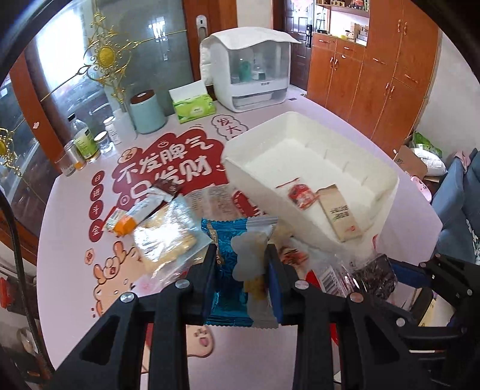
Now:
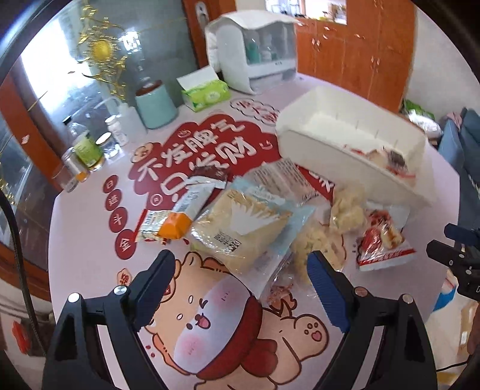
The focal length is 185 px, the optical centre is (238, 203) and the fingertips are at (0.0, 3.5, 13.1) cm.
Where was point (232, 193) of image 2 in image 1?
[167, 209]
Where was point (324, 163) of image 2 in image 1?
[257, 196]
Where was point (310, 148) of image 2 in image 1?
[244, 180]
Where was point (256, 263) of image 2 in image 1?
[164, 267]
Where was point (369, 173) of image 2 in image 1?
[293, 214]
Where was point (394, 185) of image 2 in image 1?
[317, 231]
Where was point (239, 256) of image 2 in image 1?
[151, 259]
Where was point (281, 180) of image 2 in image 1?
[207, 206]
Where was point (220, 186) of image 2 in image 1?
[167, 200]
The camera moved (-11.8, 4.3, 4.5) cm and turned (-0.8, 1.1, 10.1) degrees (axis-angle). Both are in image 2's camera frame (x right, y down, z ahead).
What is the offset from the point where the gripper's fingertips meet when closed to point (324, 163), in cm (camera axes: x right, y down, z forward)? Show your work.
Match in image 1: (257, 196)
Lens distortion: too large to triangulate
Depth ≈ 27.5 cm
Right of the camera ≈ 14.1 cm
Down from the camera ≈ -6.5 cm
From the fingertips = (right, down, depth) − fingertips = (14.1, -6.5, 27.5) − (0.0, 3.5, 13.1) = (14.1, -10.0, 14.4) cm
Would the fingertips close on that exact spot? no
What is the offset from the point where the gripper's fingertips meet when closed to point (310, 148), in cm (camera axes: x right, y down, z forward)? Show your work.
Match in image 1: (244, 180)
Lens distortion: too large to triangulate
Depth ≈ 27.1 cm
Right of the camera ≈ 11.5 cm
Down from the camera ≈ -8.8 cm
From the fingertips = (right, down, depth) − fingertips = (11.5, -8.8, 27.1) − (0.0, 3.5, 13.1) = (11.5, -12.3, 14.0) cm
Would the fingertips close on that exact spot? no
